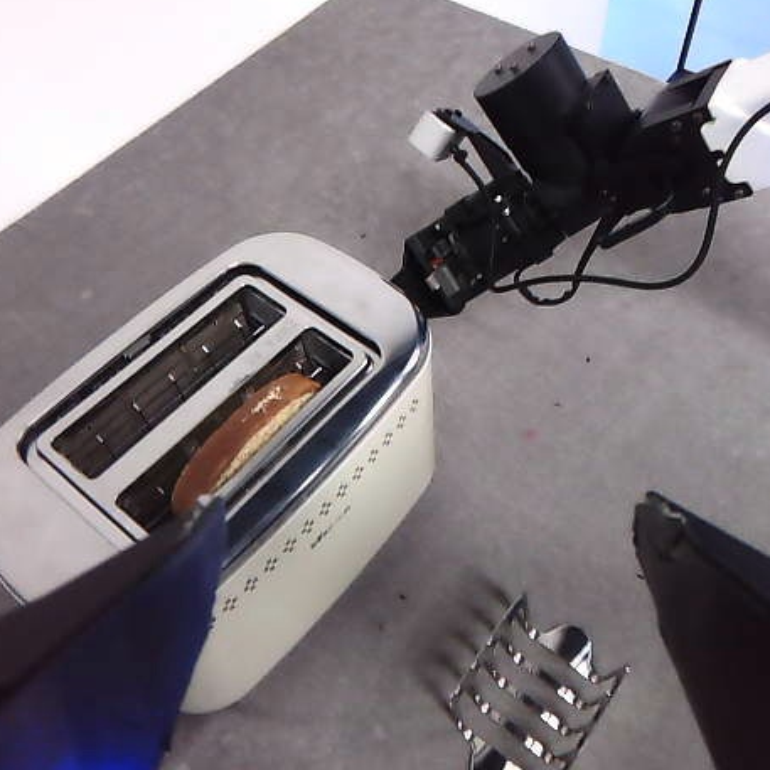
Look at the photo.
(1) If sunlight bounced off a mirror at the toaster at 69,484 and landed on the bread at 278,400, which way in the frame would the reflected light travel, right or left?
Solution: Right
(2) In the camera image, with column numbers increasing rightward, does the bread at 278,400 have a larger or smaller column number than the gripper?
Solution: Smaller
